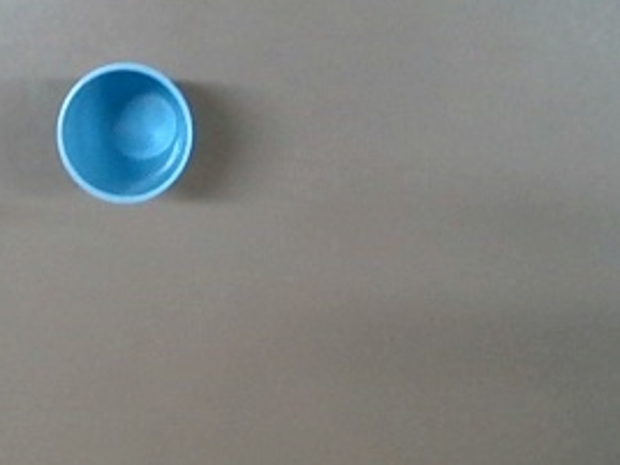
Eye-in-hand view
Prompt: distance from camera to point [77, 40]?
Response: roughly 0.588m

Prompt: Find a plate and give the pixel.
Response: I don't see any plate in this image.

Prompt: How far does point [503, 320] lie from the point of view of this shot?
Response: roughly 0.652m

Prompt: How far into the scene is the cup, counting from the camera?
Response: roughly 0.598m

